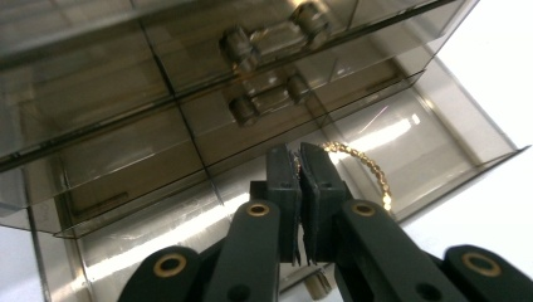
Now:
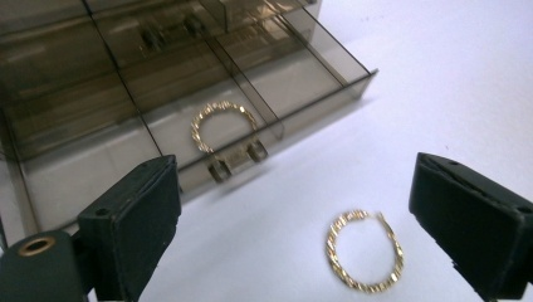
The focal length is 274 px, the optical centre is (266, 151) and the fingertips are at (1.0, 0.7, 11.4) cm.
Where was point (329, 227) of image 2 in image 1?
out of view
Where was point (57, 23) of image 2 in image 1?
[135, 108]
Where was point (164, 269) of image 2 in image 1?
out of view
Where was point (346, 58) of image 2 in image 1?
[476, 118]
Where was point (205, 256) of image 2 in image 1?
out of view
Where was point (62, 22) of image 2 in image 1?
[141, 106]
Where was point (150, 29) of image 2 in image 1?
[240, 97]
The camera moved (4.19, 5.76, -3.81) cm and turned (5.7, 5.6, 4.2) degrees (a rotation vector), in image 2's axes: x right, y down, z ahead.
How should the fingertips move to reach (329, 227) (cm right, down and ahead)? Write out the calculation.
Same point in image 1: out of view, so can't triangulate
Depth ≈ 16.2 cm
Right of the camera = (x - centre x) · depth / focal length = (329 - 266) · 16.2 / 274 = 3.7 cm
Down from the camera = (y - centre y) · depth / focal length = (227 - 151) · 16.2 / 274 = 4.5 cm
From the fingertips = (right, down, depth) - fingertips = (3.7, 4.5, 16.2) - (1.0, 0.7, 11.4) = (2.7, 3.8, 4.8) cm
Between the fingers? no
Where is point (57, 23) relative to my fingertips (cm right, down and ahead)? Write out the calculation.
Same point in image 1: (135, 108)
Lens distortion: small
With the camera's turn undone = (135, 108) rotated by (-5.7, -5.6, -4.2) degrees = (100, 145)
Shift in y = 145 - 23 = 122 px
Pixels from centre = 145 - 151 = -6 px
Depth = (focal length · move down - pixels from centre · move ahead) / shift = (274 · 5.76 - (-6) · (-3.81)) / 122 = (1578.24 - 22.86) / 122 = 1555.38 / 122 = 12.7 cm
Right of the camera = (x - centre x) · depth / focal length = (57 - 266) · 12.7 / 274 = -9.7 cm
Down from the camera = (y - centre y) · depth / focal length = (23 - 151) · 12.7 / 274 = -5.9 cm
From the fingertips = (right, down, depth) - fingertips = (-9.7, -5.9, 12.7) - (1.0, 0.7, 11.4) = (-10.7, -6.6, 1.3) cm
Between the fingers? no
